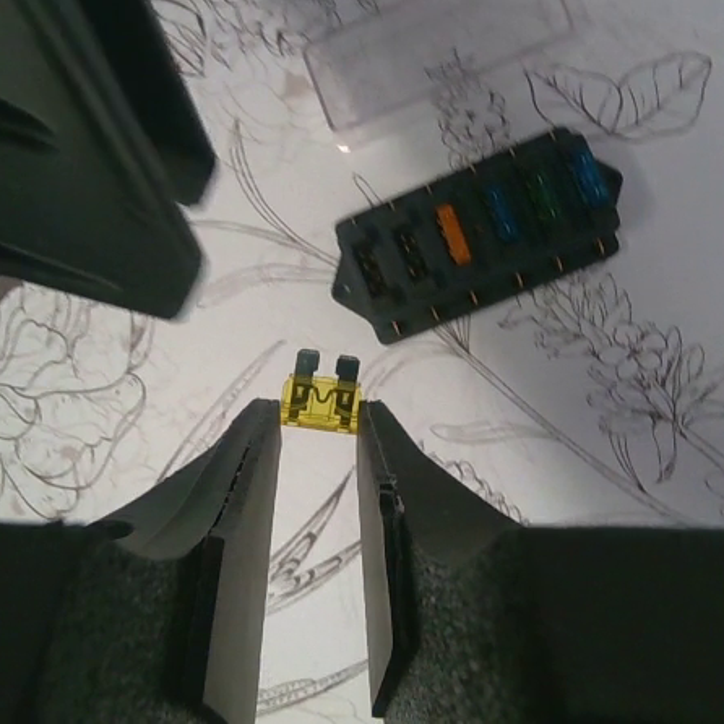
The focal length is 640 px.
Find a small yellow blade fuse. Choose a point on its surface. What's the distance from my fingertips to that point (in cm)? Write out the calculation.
Where the fingertips would meet: at (300, 415), depth ≈ 14.9 cm
Small yellow blade fuse: at (314, 403), depth ≈ 14.7 cm
Ahead = object depth − fingertip depth = 14.7 − 14.9 = -0.2 cm
Right of the fingertips ≈ 0.3 cm
Down from the fingertips ≈ -0.3 cm
Distance = √(ahead² + right² + down²) = √((-0.2)² + 0.3² + (-0.3)²) = 0.5 cm
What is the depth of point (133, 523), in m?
0.076
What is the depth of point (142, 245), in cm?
10.3
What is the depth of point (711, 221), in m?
0.231
